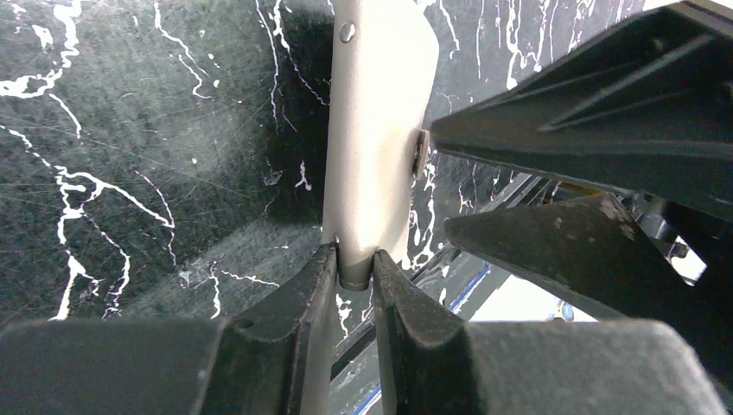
Estimate how far from the lens the surface at [365, 386] is. (in meters) A rough figure will do. Number only. 0.31
Estimate how far from the lens the card holder at [376, 130] is. (in meters) A rough figure will do. Number only. 0.13
Estimate how far from the lens the table at [130, 130] is. (in meters) A rough figure will do. Number only. 0.12
